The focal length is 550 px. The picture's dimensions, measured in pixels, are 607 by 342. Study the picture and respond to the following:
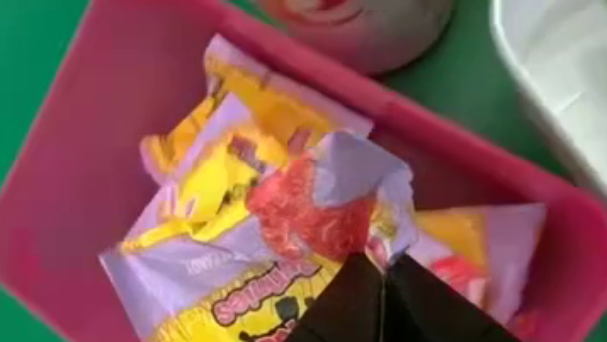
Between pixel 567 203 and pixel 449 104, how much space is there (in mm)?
82

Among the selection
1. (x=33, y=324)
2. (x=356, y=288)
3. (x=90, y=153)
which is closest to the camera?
(x=356, y=288)

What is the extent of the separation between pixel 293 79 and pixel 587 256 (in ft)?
0.337

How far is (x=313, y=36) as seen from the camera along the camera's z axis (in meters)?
0.166

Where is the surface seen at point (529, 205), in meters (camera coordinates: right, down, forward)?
(0.065, 0.010, 0.157)

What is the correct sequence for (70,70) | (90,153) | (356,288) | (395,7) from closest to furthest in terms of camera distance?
(356,288) → (395,7) → (70,70) → (90,153)

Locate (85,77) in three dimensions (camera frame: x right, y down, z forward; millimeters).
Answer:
(-76, -33, 194)

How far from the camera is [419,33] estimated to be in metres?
0.189

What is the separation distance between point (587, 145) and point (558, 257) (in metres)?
0.054

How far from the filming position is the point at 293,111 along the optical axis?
7.08 inches

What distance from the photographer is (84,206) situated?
8.51 inches

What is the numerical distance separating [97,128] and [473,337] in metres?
0.173

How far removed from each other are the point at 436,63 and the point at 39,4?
0.671ft

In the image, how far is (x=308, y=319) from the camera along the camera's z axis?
2.96 inches

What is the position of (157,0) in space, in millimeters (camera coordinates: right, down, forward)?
(-50, -58, 188)

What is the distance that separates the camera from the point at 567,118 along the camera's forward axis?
0.646ft

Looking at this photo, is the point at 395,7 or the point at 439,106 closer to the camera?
the point at 395,7

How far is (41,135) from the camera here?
0.195 m

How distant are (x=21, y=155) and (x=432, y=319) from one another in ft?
0.556

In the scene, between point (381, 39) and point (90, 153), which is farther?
point (90, 153)

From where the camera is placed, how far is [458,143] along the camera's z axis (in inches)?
6.16

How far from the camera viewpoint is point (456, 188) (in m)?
0.195
